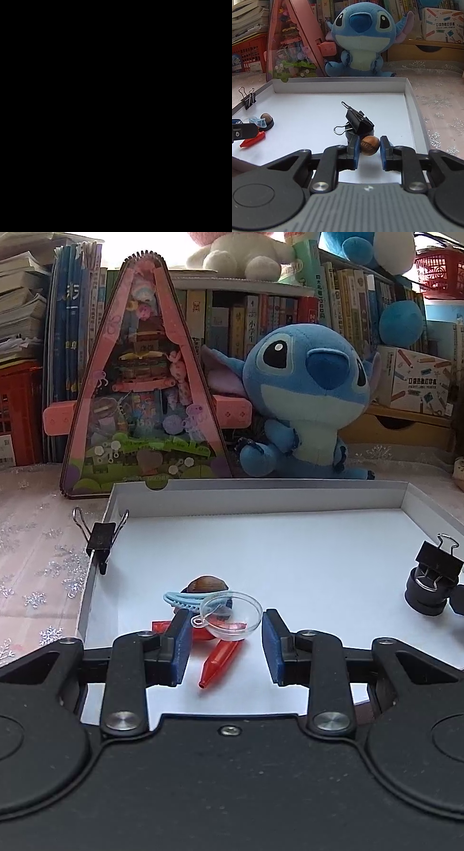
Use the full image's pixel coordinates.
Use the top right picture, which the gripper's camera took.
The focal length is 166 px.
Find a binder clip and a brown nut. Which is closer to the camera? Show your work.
Binder clip: pixel (359, 123), depth ≈ 17.5 cm
Brown nut: pixel (370, 145), depth ≈ 12.8 cm
Depths: 12.8 < 17.5
Closer to the camera: brown nut
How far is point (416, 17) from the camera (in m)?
0.445
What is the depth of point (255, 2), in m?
0.362
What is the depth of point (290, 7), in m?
0.304
